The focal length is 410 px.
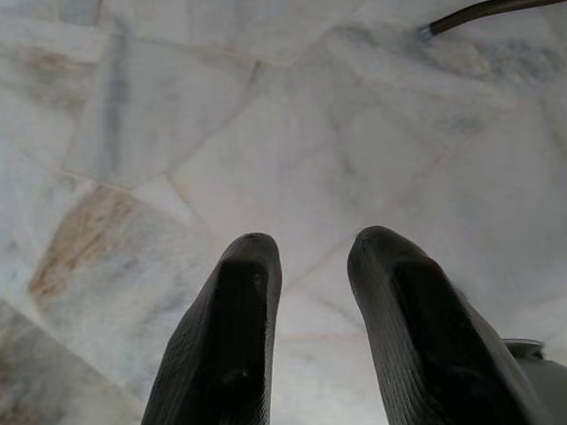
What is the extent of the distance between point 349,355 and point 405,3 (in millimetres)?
626

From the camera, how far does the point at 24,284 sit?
83.8cm

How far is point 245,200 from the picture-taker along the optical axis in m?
0.736

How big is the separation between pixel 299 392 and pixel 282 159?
39.9 cm

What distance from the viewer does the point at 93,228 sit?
81.2 centimetres

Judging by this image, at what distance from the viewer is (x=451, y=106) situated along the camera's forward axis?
0.673 metres

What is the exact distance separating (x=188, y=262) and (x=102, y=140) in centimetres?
33.0

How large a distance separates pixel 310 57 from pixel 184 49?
0.880 feet

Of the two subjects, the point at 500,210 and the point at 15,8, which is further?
the point at 15,8

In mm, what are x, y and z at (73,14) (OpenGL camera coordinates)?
(-462, 437, -891)

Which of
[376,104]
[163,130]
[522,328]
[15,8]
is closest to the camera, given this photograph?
[522,328]

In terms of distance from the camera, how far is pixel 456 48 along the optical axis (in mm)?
688

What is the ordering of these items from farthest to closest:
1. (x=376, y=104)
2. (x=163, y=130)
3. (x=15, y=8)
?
(x=15, y=8) > (x=163, y=130) > (x=376, y=104)

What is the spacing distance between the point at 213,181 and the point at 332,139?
0.235 meters

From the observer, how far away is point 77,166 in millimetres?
844

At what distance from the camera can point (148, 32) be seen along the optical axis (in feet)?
2.795

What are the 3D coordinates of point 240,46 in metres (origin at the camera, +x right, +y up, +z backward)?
(-0.086, 0.332, -0.806)

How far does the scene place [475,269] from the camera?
62.8cm

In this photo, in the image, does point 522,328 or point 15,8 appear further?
point 15,8

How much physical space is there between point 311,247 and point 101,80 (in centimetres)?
57.8

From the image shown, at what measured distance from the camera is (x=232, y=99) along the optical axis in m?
0.789

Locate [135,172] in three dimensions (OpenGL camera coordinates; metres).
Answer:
(-0.297, 0.079, -0.810)
